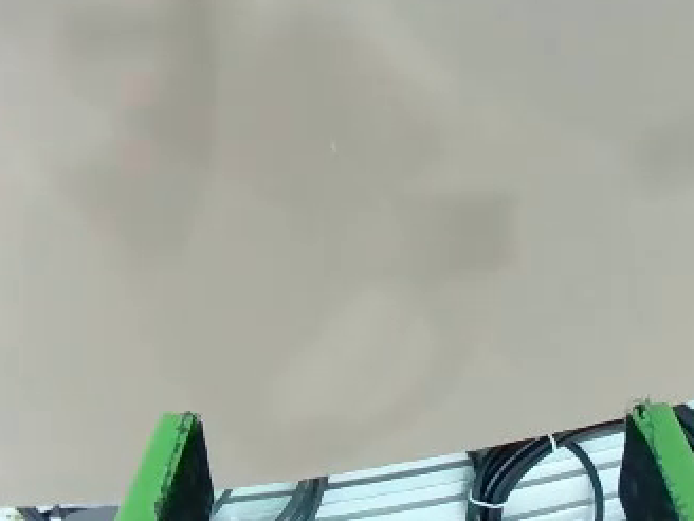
- Give me the range from the camera to the spot at pixel <430, 344>. Report lengths in millimeters. Answer in a sentence.
- It's about 295 mm away.
- Give me the range from the camera to the spot at pixel <174, 450>. Report lengths in millimeters. Answer in a sentence.
- It's about 132 mm away.
- Give me the range from the camera to the spot at pixel <254, 507>. Report lengths in millimeters. Answer in a sentence.
- It's about 500 mm away.
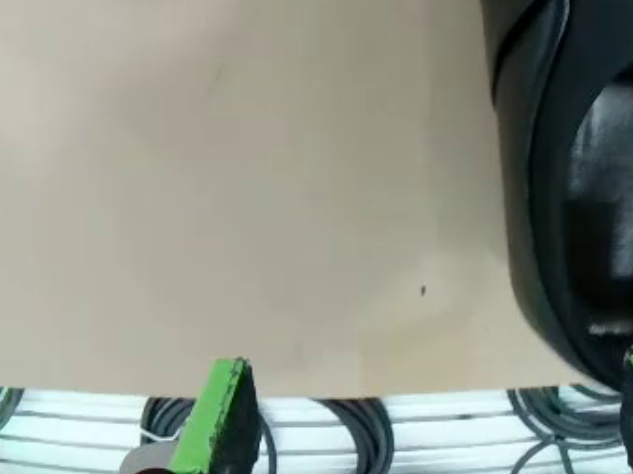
- Give me the range from the camera to the spot at pixel <103, 305>. Report lengths in millimeters. Answer in a sentence.
- It's about 257 mm away.
- Give me the range from the camera to the spot at pixel <241, 428>. Report lengths in millimeters. Answer in a sentence.
- It's about 135 mm away.
- Give me the range from the camera to the spot at pixel <538, 105>. Report lengths in millimeters. Answer in a sentence.
- It's about 130 mm away.
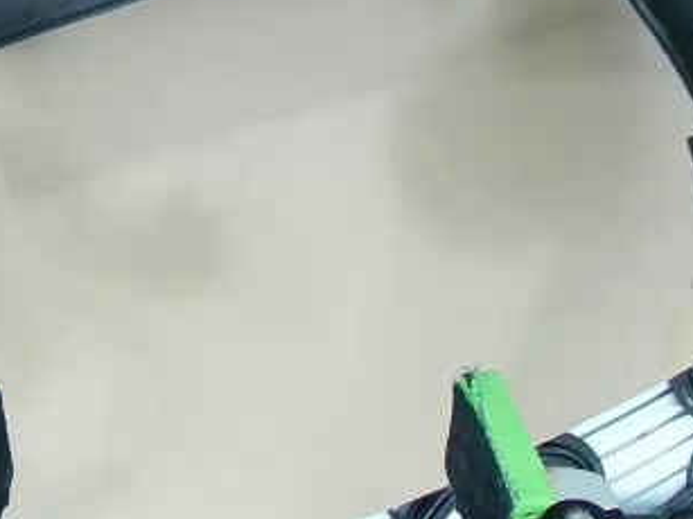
- Give me the range from the camera to the spot at pixel <156, 134>. Report lengths in millimeters. Answer in a sentence.
- It's about 329 mm away.
- Give me the range from the camera to the spot at pixel <518, 95>. Report lengths in millimeters. Answer in a sentence.
- It's about 370 mm away.
- Give me the range from the camera to the spot at pixel <348, 37>. Report lengths in millimeters. Answer in a sentence.
- It's about 340 mm away.
